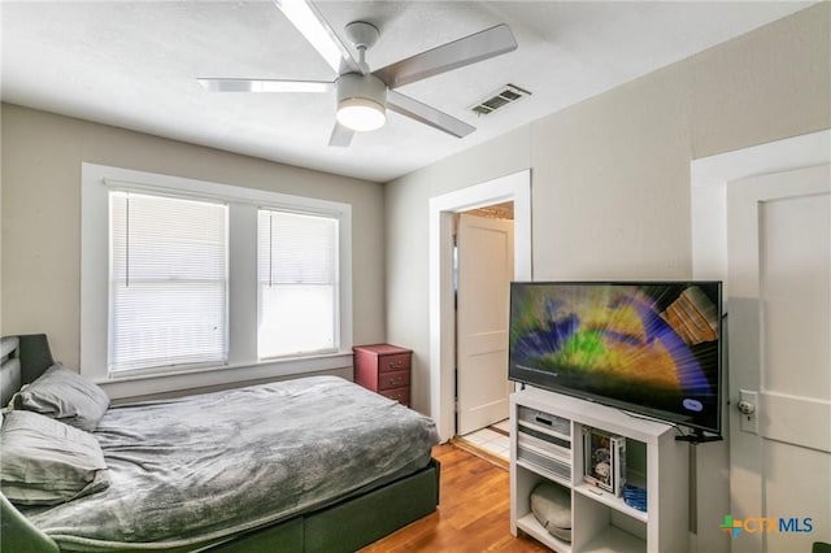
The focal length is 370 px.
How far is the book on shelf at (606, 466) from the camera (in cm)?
186.7
